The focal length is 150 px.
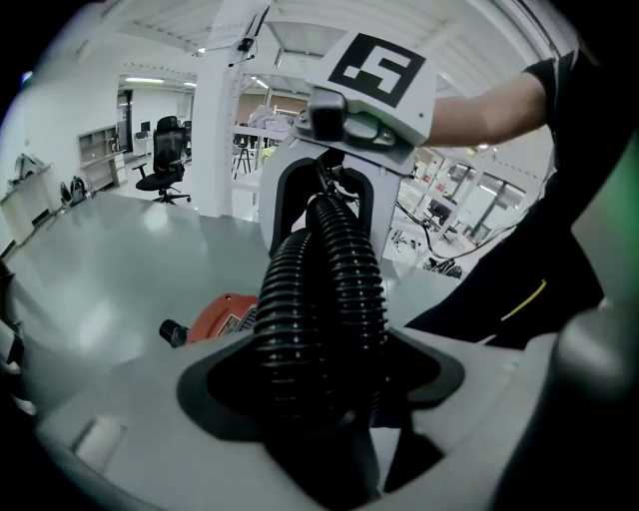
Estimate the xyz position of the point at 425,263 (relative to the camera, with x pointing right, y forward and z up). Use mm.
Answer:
(1571, 2058, -148)

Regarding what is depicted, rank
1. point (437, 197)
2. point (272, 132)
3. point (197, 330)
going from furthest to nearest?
point (437, 197) > point (272, 132) > point (197, 330)

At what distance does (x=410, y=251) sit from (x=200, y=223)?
291.8cm

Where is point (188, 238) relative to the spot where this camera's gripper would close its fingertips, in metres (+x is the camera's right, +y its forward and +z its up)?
(-1.010, 0.775, 0.175)

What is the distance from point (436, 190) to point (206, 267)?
185.9 cm

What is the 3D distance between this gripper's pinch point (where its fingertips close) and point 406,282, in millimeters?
1363

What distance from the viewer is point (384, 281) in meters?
1.169

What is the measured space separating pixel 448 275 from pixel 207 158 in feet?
9.110

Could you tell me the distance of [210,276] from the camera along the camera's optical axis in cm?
74.9

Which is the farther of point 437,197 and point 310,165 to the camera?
point 437,197

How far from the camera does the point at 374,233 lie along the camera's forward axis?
0.111 m

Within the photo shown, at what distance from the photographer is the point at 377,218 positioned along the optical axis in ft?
0.360

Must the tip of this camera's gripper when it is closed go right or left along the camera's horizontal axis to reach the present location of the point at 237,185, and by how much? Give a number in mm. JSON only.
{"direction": "left", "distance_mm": 709}

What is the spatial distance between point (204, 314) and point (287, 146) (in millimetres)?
339

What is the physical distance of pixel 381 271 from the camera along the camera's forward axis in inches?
49.41

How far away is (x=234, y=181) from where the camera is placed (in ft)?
3.465

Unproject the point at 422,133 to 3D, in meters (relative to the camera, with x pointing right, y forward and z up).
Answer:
(0.063, 0.070, 0.078)

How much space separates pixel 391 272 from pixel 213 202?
5.425 feet

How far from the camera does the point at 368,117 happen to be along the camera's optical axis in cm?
8.5

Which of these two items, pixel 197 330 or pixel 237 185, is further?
pixel 237 185

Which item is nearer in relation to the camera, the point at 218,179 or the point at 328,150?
the point at 328,150

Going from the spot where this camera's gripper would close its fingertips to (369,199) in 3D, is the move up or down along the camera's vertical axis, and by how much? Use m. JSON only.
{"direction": "up", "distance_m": 0.096}

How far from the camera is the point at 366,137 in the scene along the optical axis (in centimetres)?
9.0

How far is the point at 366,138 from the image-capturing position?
0.091 meters

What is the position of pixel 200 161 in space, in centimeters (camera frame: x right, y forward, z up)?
(-90.3, 80.6, 68.3)

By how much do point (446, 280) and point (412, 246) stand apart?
126.0cm

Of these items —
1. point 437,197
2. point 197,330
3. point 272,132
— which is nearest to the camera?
point 197,330
